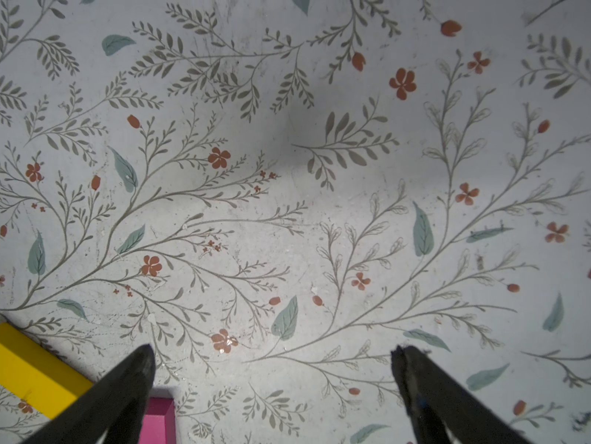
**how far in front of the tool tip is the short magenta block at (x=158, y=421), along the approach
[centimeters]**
3.8

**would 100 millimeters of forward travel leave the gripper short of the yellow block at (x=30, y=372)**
no

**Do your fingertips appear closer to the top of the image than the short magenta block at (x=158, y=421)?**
yes

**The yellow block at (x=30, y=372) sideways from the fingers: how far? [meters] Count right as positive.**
-0.185

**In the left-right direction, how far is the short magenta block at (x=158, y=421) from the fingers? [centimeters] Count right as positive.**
-9.0

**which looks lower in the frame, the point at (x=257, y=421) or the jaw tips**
the point at (x=257, y=421)

